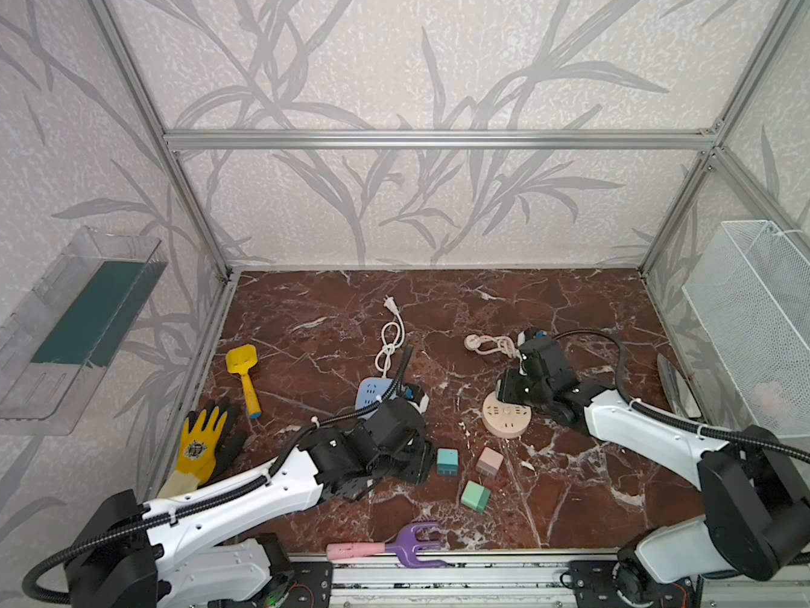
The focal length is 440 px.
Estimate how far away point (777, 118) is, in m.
0.839
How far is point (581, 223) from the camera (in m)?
1.183
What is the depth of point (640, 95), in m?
0.923
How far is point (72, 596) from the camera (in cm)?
43.4
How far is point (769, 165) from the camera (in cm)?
86.0
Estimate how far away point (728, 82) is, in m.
0.895
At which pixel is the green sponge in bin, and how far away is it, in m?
(94, 326), 0.641 m
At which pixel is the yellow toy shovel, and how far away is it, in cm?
(239, 360), 102.6 cm
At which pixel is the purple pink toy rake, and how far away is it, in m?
(408, 544), 0.786 m
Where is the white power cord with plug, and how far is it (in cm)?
(392, 334), 109.7 cm
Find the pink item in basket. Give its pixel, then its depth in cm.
(768, 396), 76.1 cm
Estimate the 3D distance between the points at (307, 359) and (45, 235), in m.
0.536
